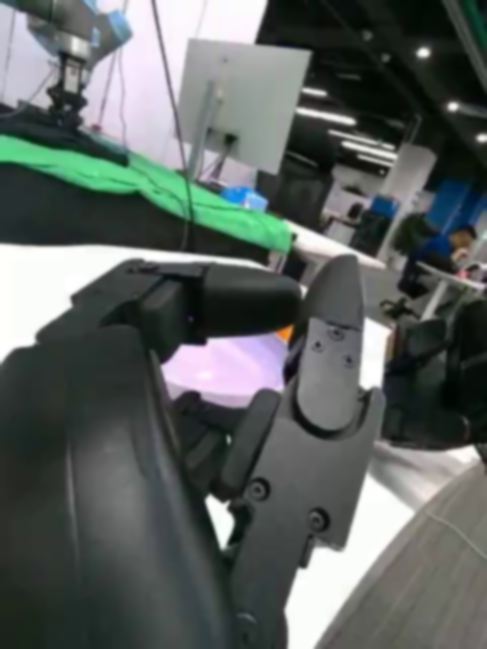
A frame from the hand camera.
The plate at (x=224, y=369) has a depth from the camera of 36.7 centimeters.
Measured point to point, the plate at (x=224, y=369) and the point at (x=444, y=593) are 112.1 centimeters apart.
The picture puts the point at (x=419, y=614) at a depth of 97.3 centimeters.
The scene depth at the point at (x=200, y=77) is 131.7 centimeters.
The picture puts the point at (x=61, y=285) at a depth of 43.1 centimeters.
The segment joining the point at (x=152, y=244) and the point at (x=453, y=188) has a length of 451.4 centimeters.
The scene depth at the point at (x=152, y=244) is 70.3 centimeters.
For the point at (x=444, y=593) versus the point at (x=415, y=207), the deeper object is the point at (x=415, y=207).
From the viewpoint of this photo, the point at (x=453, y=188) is 428.6 centimeters away.
